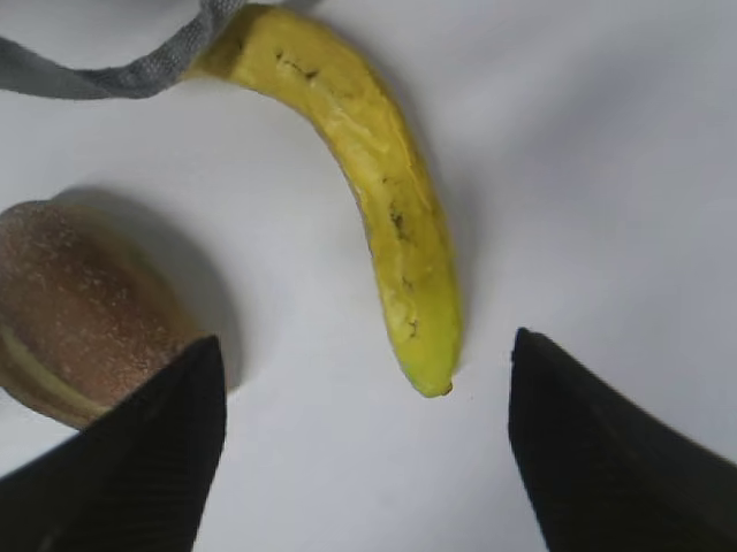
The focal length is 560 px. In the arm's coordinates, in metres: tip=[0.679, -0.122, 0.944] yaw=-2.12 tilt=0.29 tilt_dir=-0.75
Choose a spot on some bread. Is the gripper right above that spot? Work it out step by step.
Bread: at (81, 311)
Where the gripper would land: (341, 262)
Error right in the image ≈ -0.097 m
Error up in the image ≈ -0.008 m
Image right, in the arm's axes = (cos(yaw), sin(yaw)) = (cos(-2.12), sin(-2.12)) = (-0.522, -0.853)
Image up, in the arm's axes = (-sin(yaw), cos(yaw)) = (0.853, -0.522)
Move = error right × image right + error up × image up = -0.097 × (-0.522, -0.853) + (-0.008) × (0.853, -0.522) = (0.044, 0.087) m
Goal = tip + move = (0.679, -0.122) + (0.044, 0.087) = (0.723, -0.035) m
Distance to move = √(0.044² + 0.087²) = 0.097 m
Lined up (within 0.02 m)? 0.097 ≥ 0.02, so no
